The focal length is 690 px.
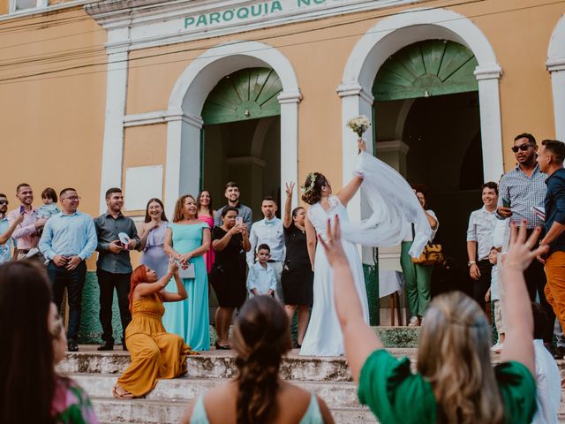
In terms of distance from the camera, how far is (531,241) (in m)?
2.59

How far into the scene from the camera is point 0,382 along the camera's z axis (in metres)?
2.04

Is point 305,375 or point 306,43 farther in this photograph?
point 306,43

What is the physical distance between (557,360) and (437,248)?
121 inches

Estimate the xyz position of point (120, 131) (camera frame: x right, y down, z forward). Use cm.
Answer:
(-259, -129, 1104)

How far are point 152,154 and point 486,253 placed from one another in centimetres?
546

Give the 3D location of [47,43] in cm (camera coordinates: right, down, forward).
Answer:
(-403, -288, 1184)

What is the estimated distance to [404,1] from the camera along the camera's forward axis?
952 cm

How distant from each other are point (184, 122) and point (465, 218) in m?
6.92

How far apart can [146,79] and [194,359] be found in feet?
18.4

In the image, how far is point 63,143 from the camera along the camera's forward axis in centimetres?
1138

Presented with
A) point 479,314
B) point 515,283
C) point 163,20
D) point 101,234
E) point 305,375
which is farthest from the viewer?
point 163,20

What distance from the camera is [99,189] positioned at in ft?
36.0

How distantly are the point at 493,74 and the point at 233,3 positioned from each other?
13.4ft

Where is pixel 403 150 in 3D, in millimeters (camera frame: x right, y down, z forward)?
(2213, -1119, 12609)

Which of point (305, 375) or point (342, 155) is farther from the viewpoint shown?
point (342, 155)

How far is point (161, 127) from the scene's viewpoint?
35.6 ft

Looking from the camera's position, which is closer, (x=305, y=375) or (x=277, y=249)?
(x=305, y=375)

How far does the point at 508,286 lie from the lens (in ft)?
8.20

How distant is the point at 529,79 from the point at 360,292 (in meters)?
3.76

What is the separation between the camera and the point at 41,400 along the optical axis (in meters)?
2.04

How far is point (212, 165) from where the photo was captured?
13594 millimetres

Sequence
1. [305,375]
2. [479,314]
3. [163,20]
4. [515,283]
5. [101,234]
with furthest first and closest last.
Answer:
[163,20]
[101,234]
[305,375]
[515,283]
[479,314]
